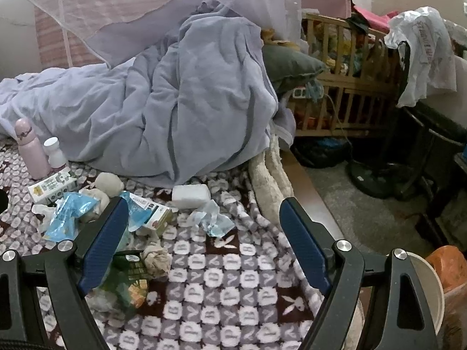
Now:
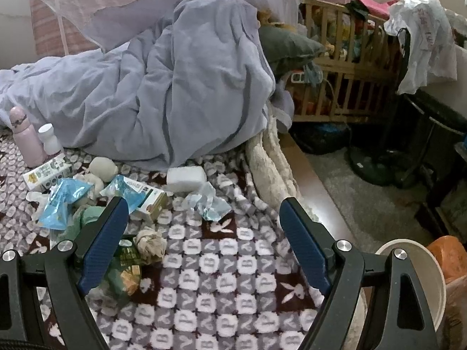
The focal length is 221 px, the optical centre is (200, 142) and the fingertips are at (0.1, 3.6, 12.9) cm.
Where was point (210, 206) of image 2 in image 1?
[214, 223]
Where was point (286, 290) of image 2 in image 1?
[287, 302]
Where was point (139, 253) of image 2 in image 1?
[146, 268]
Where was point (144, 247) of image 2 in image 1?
[151, 262]
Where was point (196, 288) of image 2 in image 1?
[200, 301]
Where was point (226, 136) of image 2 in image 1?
[230, 155]
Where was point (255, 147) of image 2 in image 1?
[257, 166]
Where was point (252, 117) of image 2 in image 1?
[255, 136]
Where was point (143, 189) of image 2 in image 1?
[149, 206]
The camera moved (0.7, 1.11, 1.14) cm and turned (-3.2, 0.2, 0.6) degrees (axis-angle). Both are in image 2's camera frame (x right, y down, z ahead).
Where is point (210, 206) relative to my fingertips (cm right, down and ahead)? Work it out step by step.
Match in image 1: (214, 223)
Lens distortion: small
With the camera's turn undone = (214, 223) rotated by (3.2, -0.2, -0.6) degrees = (214, 209)
Parallax in x = 214 - 210 = 4 px, too small to triangulate
Depth ≈ 31.2 cm
Right of the camera ≈ 1.5 cm
Down from the camera ≈ 9.4 cm
Offset = (right, down, depth) - fingertips = (1.5, 9.4, 31.2) - (0.1, 3.6, 12.9) = (1.4, 5.8, 18.3) cm
Would the fingertips close on that exact spot? no
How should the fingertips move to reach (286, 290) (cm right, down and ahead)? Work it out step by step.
Match in image 1: (287, 302)
Lens distortion: too large to triangulate
Depth ≈ 19.8 cm
Right of the camera ≈ 10.0 cm
Down from the camera ≈ 17.1 cm
Offset = (right, down, depth) - fingertips = (10.0, 17.1, 19.8) - (0.1, 3.6, 12.9) = (9.9, 13.5, 6.9) cm
Would the fingertips close on that exact spot? no
